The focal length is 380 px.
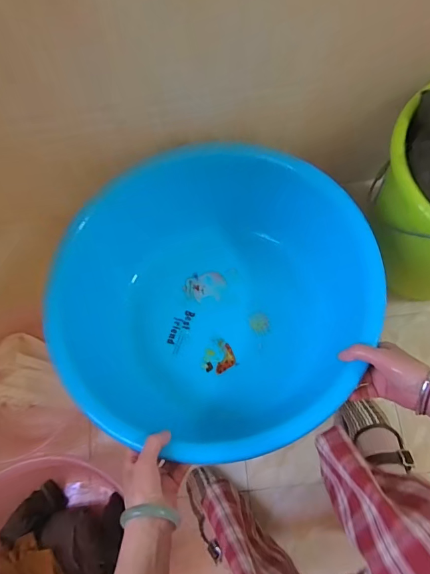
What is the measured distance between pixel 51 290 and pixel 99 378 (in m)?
0.161

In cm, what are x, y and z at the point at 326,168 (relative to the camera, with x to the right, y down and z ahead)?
(25.9, -27.4, 90.7)

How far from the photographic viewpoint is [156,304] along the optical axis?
0.725 m

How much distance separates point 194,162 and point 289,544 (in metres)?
0.687

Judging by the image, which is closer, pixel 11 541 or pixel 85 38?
pixel 85 38

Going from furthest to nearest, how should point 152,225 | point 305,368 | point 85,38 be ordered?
1. point 152,225
2. point 305,368
3. point 85,38

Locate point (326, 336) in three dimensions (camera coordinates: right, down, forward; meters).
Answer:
(0.187, 0.084, 0.641)

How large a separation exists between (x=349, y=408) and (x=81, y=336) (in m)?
0.500

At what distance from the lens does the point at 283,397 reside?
63.3 cm

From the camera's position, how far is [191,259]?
29.46 inches

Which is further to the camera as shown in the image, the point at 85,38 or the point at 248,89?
the point at 248,89

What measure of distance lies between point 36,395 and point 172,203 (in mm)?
468

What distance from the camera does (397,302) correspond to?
0.783 metres

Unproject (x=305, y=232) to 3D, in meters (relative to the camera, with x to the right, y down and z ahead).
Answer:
(0.158, -0.093, 0.672)

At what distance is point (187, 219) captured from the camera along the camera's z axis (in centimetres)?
72.6

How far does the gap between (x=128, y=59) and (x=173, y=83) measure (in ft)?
0.271

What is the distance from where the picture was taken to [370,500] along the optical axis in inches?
12.14

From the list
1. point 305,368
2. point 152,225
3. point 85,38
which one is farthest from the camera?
point 152,225

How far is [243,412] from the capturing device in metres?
0.644

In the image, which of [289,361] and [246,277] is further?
[246,277]

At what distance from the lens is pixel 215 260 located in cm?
75.2

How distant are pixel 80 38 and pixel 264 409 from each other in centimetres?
59.9

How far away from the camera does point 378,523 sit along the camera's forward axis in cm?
29.4
